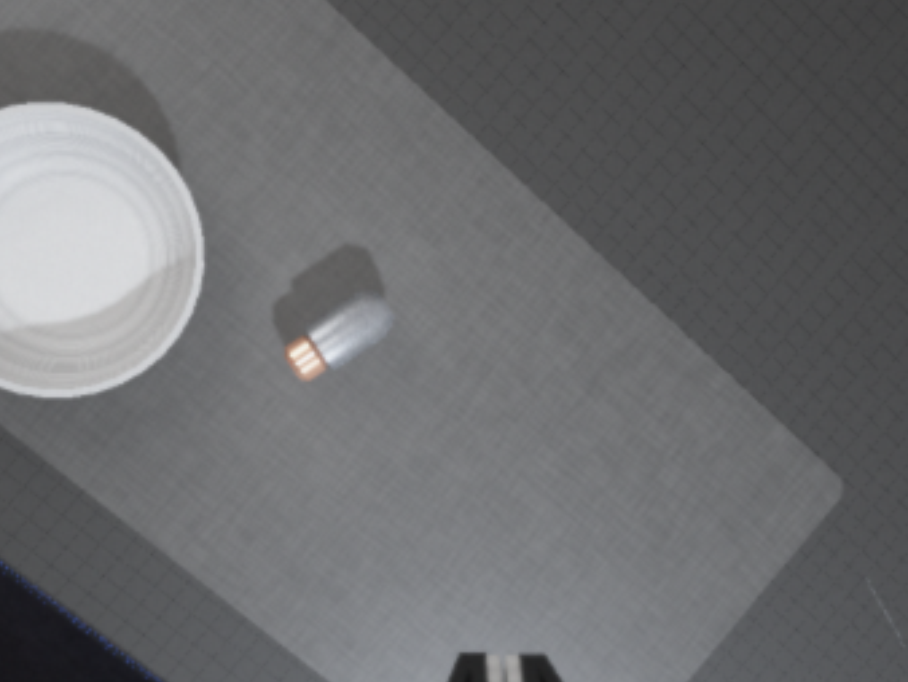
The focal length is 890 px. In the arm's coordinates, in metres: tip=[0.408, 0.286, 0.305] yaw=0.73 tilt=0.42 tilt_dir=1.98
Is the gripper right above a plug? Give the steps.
Plug: pixel (339, 334)
Spot straight below the gripper: (360, 418)
Offset right in the image ~ -0.011 m
Offset up in the image ~ 0.038 m
Image right, in the arm's axes = (cos(yaw), sin(yaw)) = (cos(0.73), sin(0.73)) = (0.745, 0.667)
Image up, in the arm's axes = (-sin(yaw), cos(yaw)) = (-0.667, 0.745)
Move = offset right * image right + offset up * image up = -0.011 * (0.745, 0.667) + 0.038 * (-0.667, 0.745) = (-0.034, 0.021) m
Goal = tip + move = (0.408, 0.286) + (-0.034, 0.021) = (0.374, 0.307) m
Distance to move = sqrt((-0.034)**2 + 0.021**2) = 0.040 m
Lined up (within 0.02 m)? 0.040 >= 0.02, so no
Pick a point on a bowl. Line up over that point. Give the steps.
Bowl: pixel (49, 251)
Spot straight below the gripper: (360, 418)
Offset right in the image ~ -0.132 m
Offset up in the image ~ 0.071 m
Image right, in the arm's axes = (cos(yaw), sin(yaw)) = (cos(0.73), sin(0.73)) = (0.745, 0.667)
Image up, in the arm's axes = (-sin(yaw), cos(yaw)) = (-0.667, 0.745)
Move = offset right * image right + offset up * image up = -0.132 * (0.745, 0.667) + 0.071 * (-0.667, 0.745) = (-0.146, -0.035) m
Goal = tip + move = (0.408, 0.286) + (-0.146, -0.035) = (0.262, 0.251) m
Distance to move = sqrt((-0.146)**2 + (-0.035)**2) = 0.150 m
Lined up before the move (within 0.02 m)? 0.150 >= 0.02, so no
